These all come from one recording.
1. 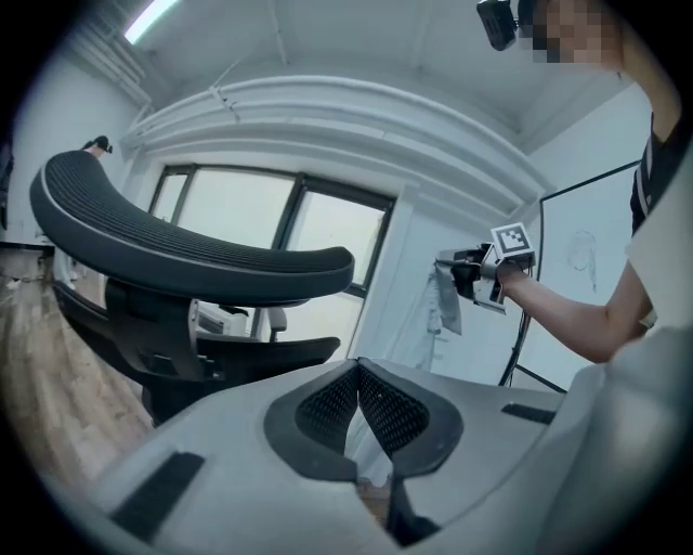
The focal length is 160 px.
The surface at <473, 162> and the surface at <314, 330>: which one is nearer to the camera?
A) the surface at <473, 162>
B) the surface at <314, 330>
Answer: A
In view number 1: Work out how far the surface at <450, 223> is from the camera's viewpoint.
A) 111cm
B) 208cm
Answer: A
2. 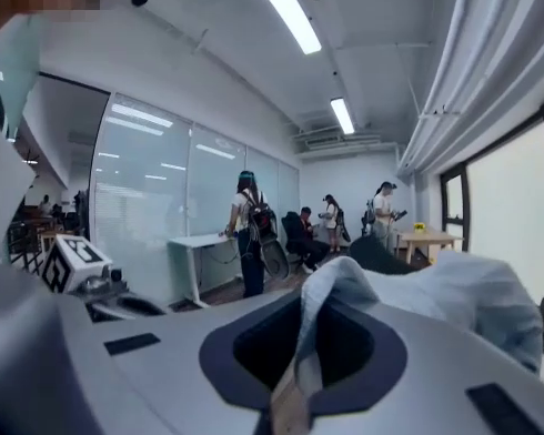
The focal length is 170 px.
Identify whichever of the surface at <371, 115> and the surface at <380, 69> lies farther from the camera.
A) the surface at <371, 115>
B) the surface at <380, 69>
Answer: A
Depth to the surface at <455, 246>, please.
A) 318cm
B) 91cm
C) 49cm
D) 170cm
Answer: D
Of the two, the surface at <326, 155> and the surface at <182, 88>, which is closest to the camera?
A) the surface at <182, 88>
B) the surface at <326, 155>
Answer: A
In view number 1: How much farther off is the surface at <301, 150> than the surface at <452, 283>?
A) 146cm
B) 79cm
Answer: B
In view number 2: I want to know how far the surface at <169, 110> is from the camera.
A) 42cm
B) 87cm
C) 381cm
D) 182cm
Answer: D
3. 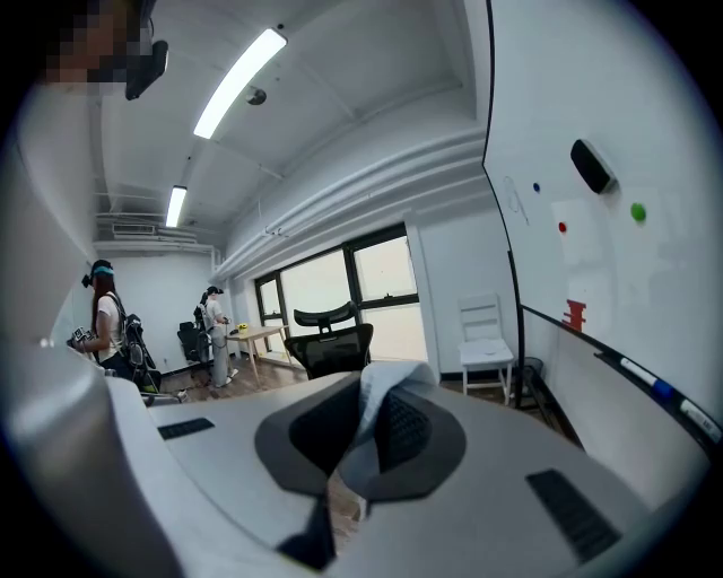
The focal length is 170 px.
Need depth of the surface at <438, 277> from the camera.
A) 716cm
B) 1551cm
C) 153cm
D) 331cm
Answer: C
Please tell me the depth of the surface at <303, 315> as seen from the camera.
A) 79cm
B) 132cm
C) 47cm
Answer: A
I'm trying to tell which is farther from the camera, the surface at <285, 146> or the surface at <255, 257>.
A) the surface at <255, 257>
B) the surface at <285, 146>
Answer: A
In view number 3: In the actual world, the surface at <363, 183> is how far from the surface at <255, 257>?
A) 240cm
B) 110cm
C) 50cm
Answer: A
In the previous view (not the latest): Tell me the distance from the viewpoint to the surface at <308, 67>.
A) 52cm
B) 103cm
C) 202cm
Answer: C
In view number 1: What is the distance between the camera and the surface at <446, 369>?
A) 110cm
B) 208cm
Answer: A
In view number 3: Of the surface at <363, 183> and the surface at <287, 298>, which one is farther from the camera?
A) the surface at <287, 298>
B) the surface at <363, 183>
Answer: A
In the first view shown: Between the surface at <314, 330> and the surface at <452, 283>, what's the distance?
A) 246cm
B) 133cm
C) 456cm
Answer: B
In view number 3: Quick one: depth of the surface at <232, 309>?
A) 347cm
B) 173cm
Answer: A
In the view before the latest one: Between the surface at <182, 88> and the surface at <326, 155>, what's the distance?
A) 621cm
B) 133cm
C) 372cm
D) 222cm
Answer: C
